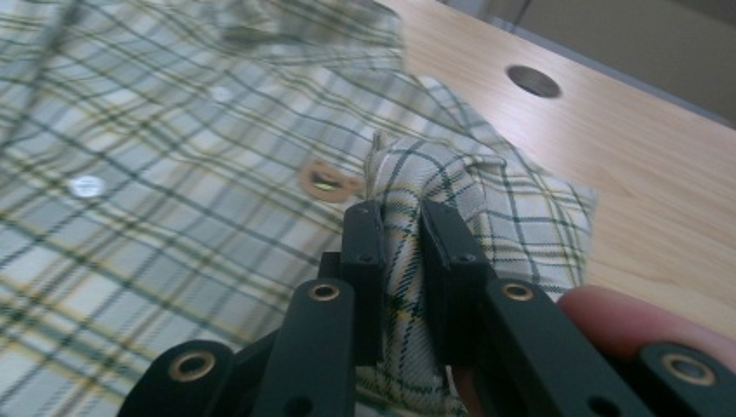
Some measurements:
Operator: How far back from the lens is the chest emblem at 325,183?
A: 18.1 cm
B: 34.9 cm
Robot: A: 18.1 cm
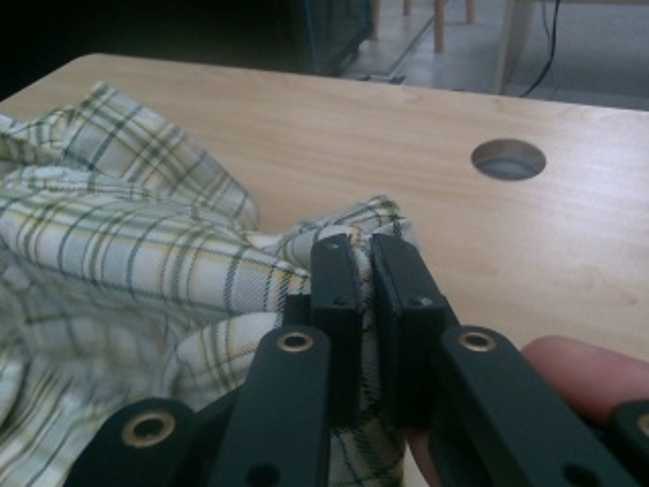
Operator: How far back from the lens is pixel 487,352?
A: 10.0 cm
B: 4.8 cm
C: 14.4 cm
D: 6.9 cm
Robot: D: 6.9 cm
